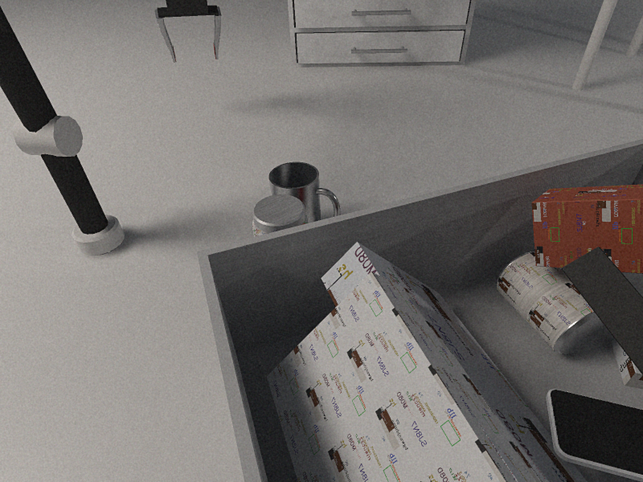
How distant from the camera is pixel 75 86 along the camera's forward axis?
1.23m

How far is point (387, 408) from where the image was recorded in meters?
0.30

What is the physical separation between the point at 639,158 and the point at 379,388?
0.50m

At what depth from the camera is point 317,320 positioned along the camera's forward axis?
52.1 centimetres

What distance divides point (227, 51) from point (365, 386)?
140.7 cm

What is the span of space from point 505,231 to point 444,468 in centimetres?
36.5

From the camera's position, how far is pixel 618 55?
129.3cm

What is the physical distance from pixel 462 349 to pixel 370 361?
11.5 cm

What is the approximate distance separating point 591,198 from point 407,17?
3.157 ft

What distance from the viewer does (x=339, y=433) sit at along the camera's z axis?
32.6 cm

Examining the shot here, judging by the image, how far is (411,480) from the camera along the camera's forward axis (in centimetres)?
27.4

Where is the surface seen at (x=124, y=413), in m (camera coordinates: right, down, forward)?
(-0.218, 0.191, 0.457)

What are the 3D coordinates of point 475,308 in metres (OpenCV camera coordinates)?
(0.205, 0.089, 0.550)

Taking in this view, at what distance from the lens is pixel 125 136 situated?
969 millimetres

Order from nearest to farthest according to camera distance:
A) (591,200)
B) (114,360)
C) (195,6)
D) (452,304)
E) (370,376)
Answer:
(370,376) < (591,200) < (114,360) < (452,304) < (195,6)

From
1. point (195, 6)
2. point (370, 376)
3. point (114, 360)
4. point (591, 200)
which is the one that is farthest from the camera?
point (195, 6)

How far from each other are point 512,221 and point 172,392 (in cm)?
46.9

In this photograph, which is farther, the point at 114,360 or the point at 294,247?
the point at 114,360

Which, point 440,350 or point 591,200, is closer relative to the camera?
point 440,350

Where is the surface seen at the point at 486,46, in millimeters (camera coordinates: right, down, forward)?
(560, -660, 1401)

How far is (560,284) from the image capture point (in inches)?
18.84

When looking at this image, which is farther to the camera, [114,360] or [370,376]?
[114,360]

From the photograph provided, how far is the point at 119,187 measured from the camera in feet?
2.64
